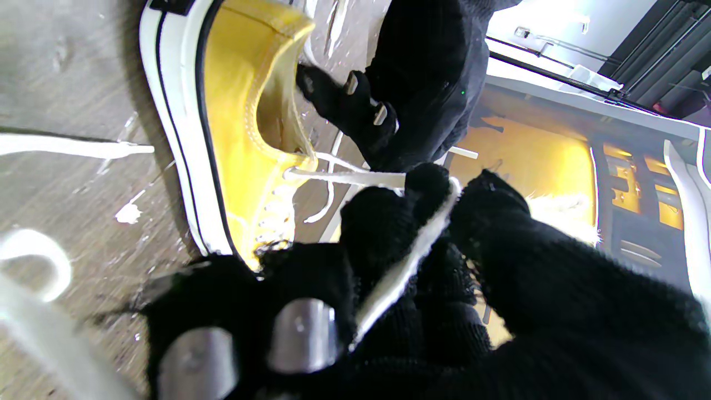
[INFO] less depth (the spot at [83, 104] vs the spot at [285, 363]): The spot at [285, 363]
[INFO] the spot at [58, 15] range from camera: 11 cm
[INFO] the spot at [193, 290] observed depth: 7 cm
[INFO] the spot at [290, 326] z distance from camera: 6 cm
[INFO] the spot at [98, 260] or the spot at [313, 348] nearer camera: The spot at [313, 348]
